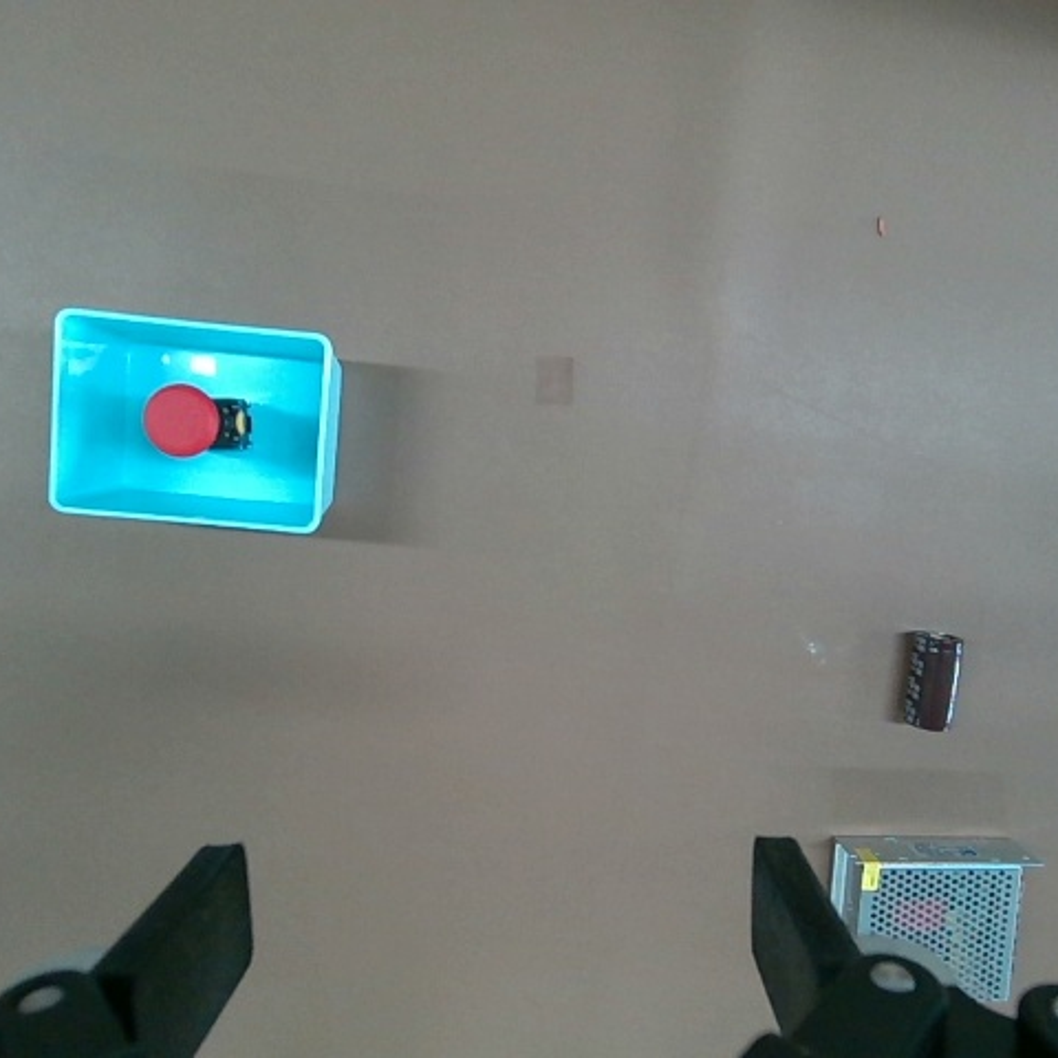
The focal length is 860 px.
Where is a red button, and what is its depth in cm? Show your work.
Location: (184, 417)
Edges: (144, 419), (219, 419)
Span in pixels = 219 - 144 = 75 px
Real span: about 3.8 cm
Depth = focal length * real span / span in pixels = 860 * 3.8 / 75 = 43.6 cm
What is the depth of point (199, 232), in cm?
51.4
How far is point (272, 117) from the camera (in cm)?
51.0
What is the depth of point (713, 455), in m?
0.55
